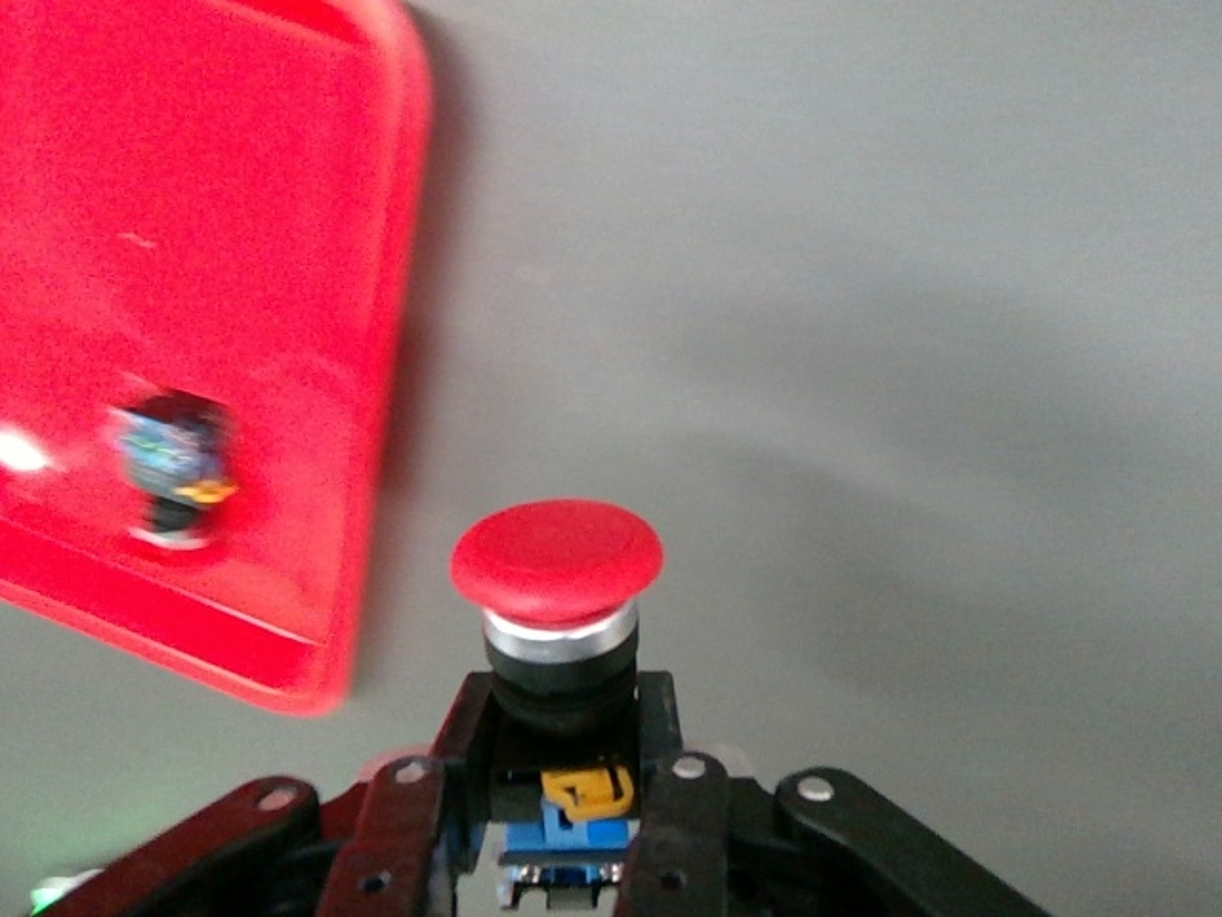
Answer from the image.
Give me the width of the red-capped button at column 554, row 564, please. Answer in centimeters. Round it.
4 centimeters
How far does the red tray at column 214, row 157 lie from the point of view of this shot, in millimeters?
285 millimeters
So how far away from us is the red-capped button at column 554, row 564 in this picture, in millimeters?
124 millimeters
